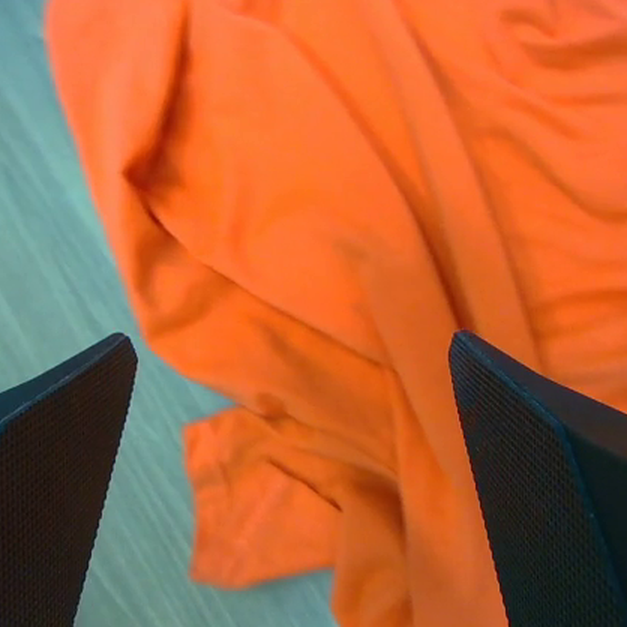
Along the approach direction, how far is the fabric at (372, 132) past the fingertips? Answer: 16.1 centimetres
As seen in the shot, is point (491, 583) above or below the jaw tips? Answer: below
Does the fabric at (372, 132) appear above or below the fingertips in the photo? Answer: above
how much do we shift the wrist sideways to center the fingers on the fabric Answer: 3.7 centimetres to the right
